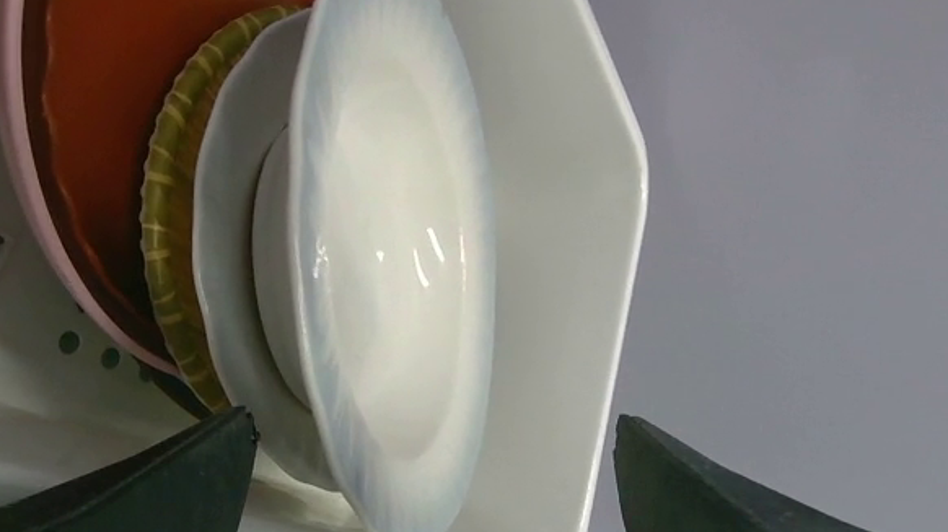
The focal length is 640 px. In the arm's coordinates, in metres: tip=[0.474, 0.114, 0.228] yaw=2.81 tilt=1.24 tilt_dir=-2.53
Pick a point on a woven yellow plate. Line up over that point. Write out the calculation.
Woven yellow plate: at (181, 122)
Where the gripper would land: (12, 387)
Offset right in the image ≈ -0.005 m (measured parallel to the ground, though from here the point appears right of the landing spot)
Offset up in the image ≈ 0.084 m
Image right, in the arm's axes = (cos(yaw), sin(yaw)) = (cos(2.81), sin(2.81)) = (-0.946, 0.326)
Image up, in the arm's axes = (-sin(yaw), cos(yaw)) = (-0.326, -0.946)
Move = offset right * image right + offset up * image up = -0.005 * (-0.946, 0.326) + 0.084 * (-0.326, -0.946) = (-0.023, -0.081) m
New position = tip + move = (0.474, 0.114) + (-0.023, -0.081) = (0.451, 0.033) m
Length of the move = sqrt((-0.023)^2 + (-0.081)^2) = 0.084 m
Already lined up (within 0.02 m)? 0.084 >= 0.02, so no
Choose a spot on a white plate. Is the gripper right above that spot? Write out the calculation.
White plate: at (243, 127)
Where the gripper would land: (12, 387)
Offset right in the image ≈ -0.001 m
Offset up in the image ≈ 0.080 m
Image right, in the arm's axes = (cos(yaw), sin(yaw)) = (cos(2.81), sin(2.81)) = (-0.946, 0.326)
Image up, in the arm's axes = (-sin(yaw), cos(yaw)) = (-0.326, -0.946)
Move = offset right * image right + offset up * image up = -0.001 * (-0.946, 0.326) + 0.080 * (-0.326, -0.946) = (-0.025, -0.076) m
New position = tip + move = (0.474, 0.114) + (-0.025, -0.076) = (0.449, 0.038) m
Length of the move = sqrt((-0.025)^2 + (-0.076)^2) = 0.080 m
Lined up (within 0.02 m)? 0.080 >= 0.02, so no
